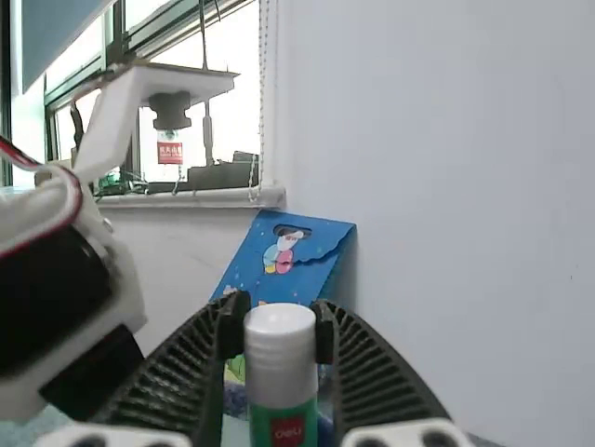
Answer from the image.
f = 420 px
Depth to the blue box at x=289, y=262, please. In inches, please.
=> Somewhere near 22.2 in.
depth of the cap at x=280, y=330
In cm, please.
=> Looks like 11.2 cm.
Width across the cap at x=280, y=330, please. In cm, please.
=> roughly 1.9 cm
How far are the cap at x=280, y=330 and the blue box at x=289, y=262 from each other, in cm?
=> Close to 45.2 cm.
